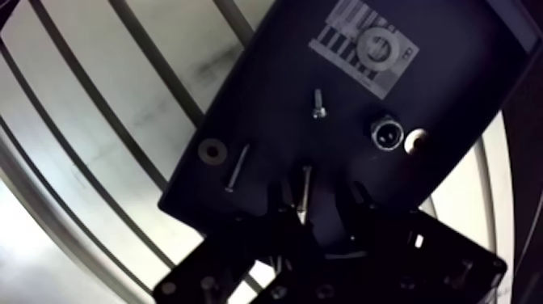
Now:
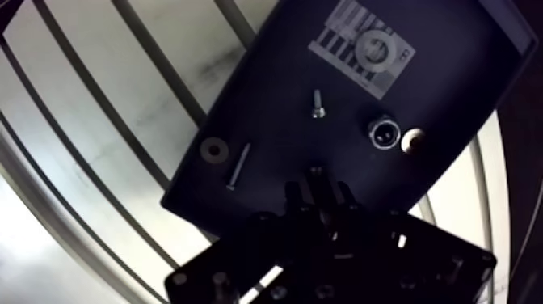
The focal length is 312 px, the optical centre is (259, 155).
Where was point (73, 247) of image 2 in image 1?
[72, 248]
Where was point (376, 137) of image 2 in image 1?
[379, 137]
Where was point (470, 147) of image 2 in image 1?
[475, 147]
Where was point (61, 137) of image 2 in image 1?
[58, 138]
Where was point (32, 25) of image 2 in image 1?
[29, 25]
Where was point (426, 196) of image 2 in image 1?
[429, 197]
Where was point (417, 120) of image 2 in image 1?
[420, 120]
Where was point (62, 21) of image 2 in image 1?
[58, 20]
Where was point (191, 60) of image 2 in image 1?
[189, 59]
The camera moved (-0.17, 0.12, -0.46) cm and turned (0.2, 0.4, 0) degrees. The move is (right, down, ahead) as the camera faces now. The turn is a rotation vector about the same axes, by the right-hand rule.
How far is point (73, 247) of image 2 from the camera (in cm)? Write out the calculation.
Same point in image 1: (72, 248)
Lens distortion: too large to triangulate
Depth by eye ≈ 23.6 cm
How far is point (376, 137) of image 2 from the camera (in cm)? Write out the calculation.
Same point in image 1: (379, 137)
Lens distortion: too large to triangulate
Depth by eye ≈ 16.4 cm
